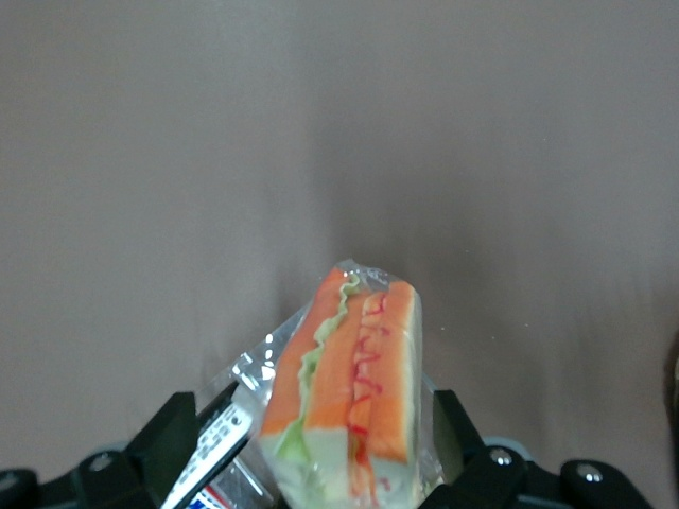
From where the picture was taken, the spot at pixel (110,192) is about 37.5 cm away.
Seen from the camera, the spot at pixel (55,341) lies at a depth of 37.1 cm.
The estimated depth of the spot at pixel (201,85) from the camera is 37.9 cm.
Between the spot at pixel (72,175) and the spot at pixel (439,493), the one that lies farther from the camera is the spot at pixel (72,175).
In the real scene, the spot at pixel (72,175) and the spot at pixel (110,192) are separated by 4.0 cm, point to point.
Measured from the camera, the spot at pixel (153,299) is 37.2 cm away.
